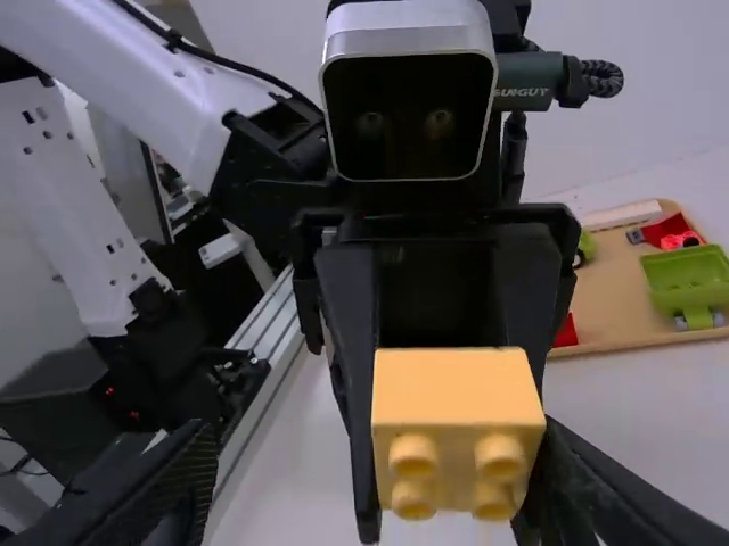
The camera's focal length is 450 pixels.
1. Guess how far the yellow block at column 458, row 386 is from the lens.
approximately 3.5 inches
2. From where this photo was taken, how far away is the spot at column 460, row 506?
approximately 3.6 inches
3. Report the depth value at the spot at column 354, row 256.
approximately 5.4 inches
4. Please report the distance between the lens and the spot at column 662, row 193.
approximately 23.4 inches
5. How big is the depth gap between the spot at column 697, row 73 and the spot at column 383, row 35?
approximately 19.4 inches
